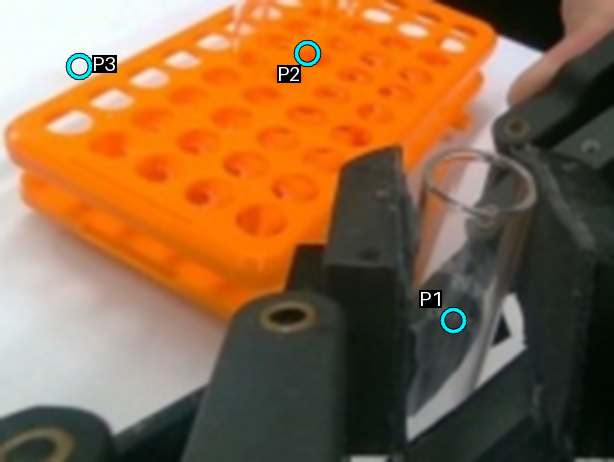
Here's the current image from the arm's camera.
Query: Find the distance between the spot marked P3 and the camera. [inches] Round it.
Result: about 16 inches
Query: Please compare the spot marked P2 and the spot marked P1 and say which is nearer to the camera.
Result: the spot marked P1
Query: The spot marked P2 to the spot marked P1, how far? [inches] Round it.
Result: about 11 inches
